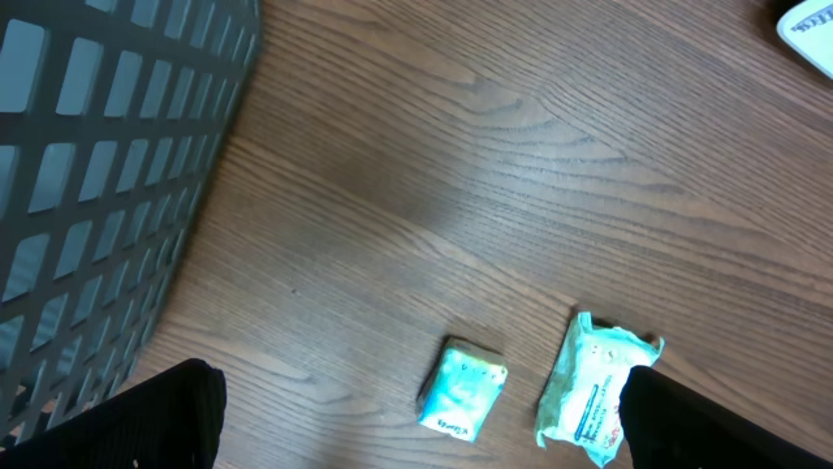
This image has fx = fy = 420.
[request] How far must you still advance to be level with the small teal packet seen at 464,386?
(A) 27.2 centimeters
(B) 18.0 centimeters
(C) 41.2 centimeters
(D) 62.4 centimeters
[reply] B
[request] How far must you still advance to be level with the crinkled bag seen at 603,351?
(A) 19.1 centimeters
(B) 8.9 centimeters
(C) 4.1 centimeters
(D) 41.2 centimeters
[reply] A
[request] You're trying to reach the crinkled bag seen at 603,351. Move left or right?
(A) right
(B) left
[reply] A
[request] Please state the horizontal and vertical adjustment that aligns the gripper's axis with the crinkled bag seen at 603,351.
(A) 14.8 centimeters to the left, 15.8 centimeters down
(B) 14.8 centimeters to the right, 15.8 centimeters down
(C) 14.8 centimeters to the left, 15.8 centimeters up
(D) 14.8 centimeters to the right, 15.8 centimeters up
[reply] B
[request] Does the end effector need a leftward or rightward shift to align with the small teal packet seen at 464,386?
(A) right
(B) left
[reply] A
